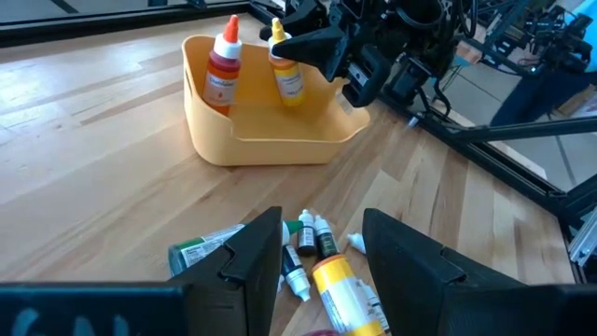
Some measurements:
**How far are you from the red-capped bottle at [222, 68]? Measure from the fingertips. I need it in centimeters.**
26.6 centimeters

